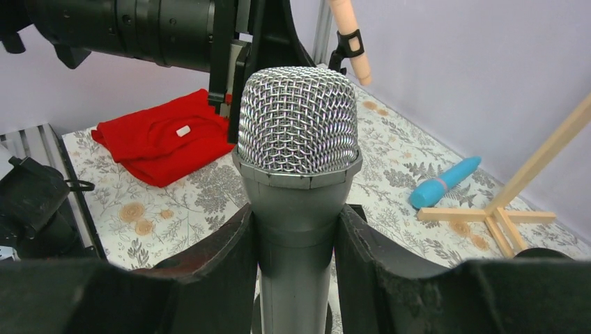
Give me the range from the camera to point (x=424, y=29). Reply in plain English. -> Maybe 66.8 cm.
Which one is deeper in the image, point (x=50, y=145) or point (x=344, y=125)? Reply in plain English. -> Point (x=50, y=145) sits farther back.
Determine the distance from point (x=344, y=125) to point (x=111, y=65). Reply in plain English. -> Somewhere around 67.6 cm.
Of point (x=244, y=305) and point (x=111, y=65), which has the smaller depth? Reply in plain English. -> That's point (x=244, y=305).
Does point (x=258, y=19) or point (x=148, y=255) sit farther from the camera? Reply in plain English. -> Point (x=148, y=255) is more distant.
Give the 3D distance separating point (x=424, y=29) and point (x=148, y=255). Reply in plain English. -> About 70.7 cm, straight-line.
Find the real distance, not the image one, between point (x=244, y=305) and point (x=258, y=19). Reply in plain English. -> Looks like 12.5 cm.
